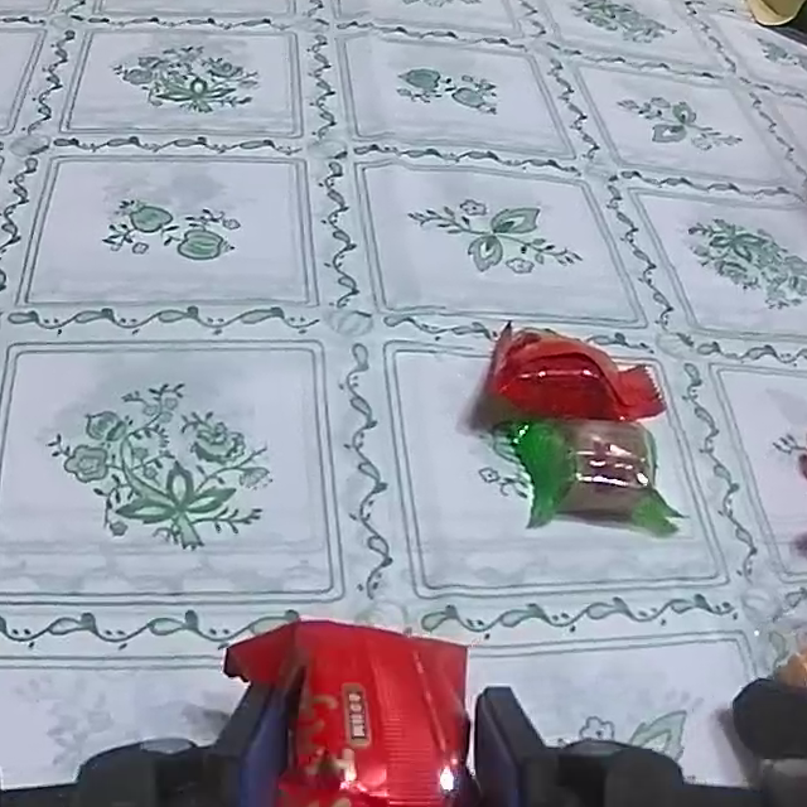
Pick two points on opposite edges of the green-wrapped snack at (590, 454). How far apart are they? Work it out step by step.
Real size ≈ 2.4 cm
Edges: (587, 516), (592, 422)
Size in the image = √((592 − 587)² + (516 − 422)²) = 94 px
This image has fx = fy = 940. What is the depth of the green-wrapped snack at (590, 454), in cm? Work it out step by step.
Depth = focal length × real size ÷ size in the image = 940 × 2.4 ÷ 94 = 24.0 cm
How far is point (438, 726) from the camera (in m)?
0.141
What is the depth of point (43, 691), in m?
0.189
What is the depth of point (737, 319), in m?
0.292
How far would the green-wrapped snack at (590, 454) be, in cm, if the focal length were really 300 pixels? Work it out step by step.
Depth = focal length × real size ÷ size in the image = 300 × 2.4 ÷ 94 = 7.7 cm
